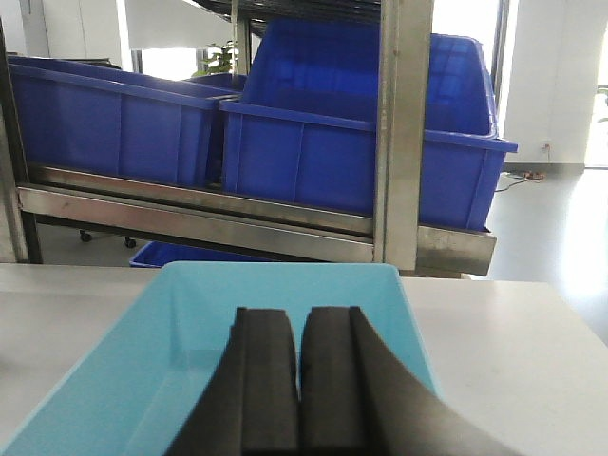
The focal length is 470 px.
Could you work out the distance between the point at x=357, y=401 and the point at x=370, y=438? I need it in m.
They're about 0.010m apart.

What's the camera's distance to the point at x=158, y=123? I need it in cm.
It's roughly 78.0cm from the lens.

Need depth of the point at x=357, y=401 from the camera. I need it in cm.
Its depth is about 8.1cm.

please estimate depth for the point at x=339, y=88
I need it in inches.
Roughly 38.7in.

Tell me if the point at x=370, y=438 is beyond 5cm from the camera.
Yes.

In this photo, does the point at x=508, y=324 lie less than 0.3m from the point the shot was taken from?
No.

